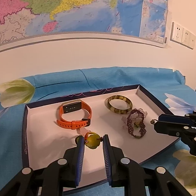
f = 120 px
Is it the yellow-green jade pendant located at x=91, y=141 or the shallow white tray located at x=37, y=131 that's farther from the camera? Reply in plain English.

That's the shallow white tray.

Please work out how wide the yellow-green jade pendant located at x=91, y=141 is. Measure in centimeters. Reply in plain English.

Maybe 2cm.

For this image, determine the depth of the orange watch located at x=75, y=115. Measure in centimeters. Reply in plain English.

The camera is 25cm from the orange watch located at x=75, y=115.

